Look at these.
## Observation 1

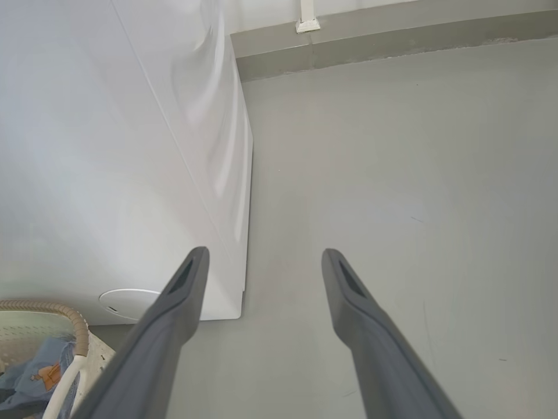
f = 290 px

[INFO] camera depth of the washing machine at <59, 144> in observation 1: 14.9 centimetres
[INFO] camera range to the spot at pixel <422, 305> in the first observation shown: 38.6 centimetres
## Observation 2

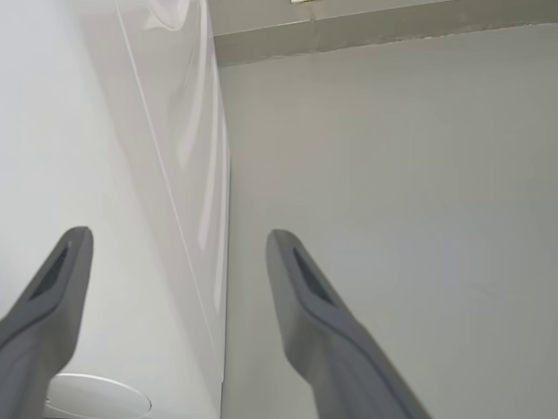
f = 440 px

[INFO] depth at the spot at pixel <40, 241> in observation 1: 22.4 centimetres
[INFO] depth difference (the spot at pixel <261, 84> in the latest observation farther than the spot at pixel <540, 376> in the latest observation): 39.9 centimetres
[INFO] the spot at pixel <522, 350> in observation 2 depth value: 47.9 centimetres
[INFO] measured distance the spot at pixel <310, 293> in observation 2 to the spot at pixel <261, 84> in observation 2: 81.2 centimetres
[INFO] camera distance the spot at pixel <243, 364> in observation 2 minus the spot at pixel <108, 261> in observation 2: 23.9 centimetres
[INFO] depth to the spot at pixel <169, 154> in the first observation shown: 19.5 centimetres
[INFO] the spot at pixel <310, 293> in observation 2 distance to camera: 9.0 centimetres
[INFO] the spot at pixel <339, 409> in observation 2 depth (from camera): 7.4 centimetres
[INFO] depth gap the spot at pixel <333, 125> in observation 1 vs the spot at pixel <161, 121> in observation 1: 48.9 centimetres
